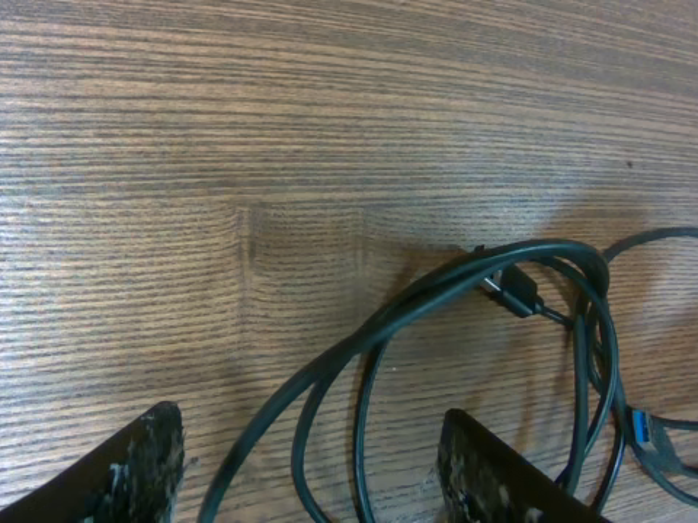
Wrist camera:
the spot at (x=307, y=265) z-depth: 14.2 centimeters
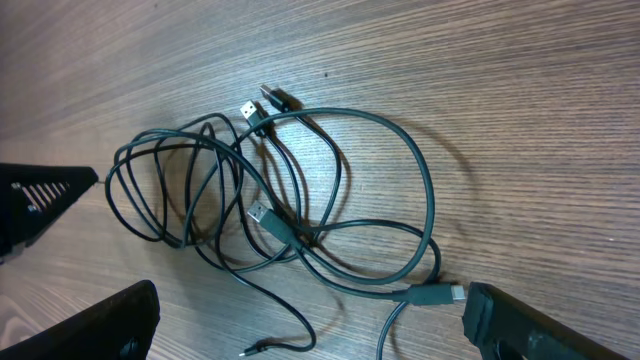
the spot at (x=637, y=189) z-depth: 14.9 centimeters
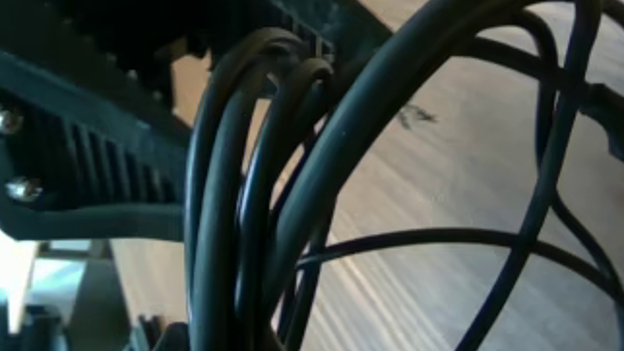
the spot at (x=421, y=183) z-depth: 29.6 centimeters
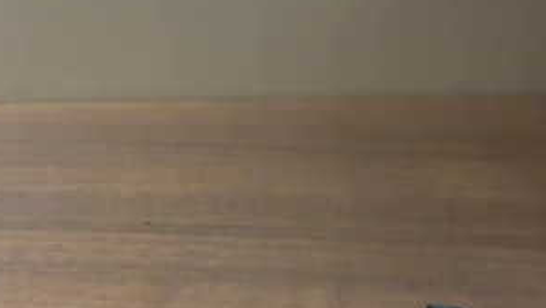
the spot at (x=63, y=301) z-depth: 35.6 centimeters
